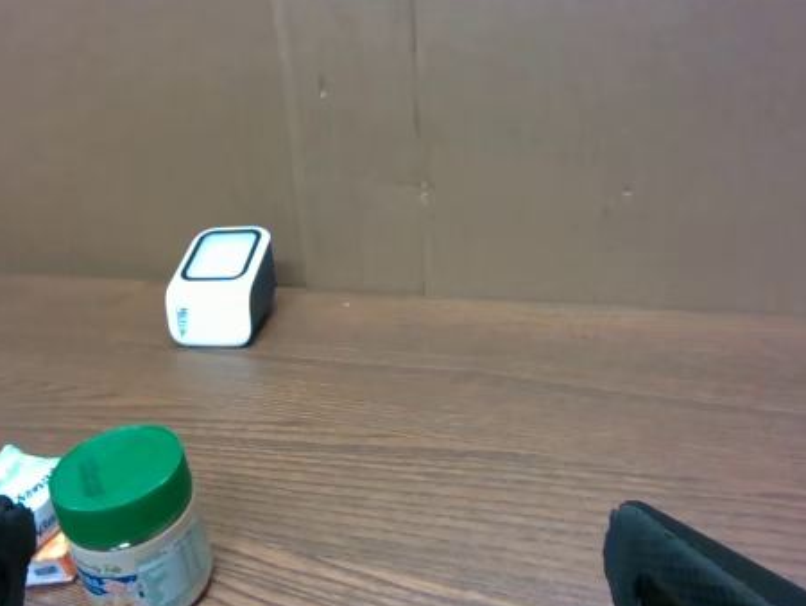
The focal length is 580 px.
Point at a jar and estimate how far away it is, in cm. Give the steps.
Pixel: (122, 488)
Edges: (70, 549), (195, 507)
Span in pixels = √((195 - 70)² + (549 - 507)²) = 132 px
True span ≈ 5.9 cm
Distance from the camera = focal length · true span / span in pixels = 580 · 5.9 / 132 = 25.9 cm
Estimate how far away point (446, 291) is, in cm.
64.2
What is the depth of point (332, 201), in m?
0.651
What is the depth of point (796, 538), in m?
0.305
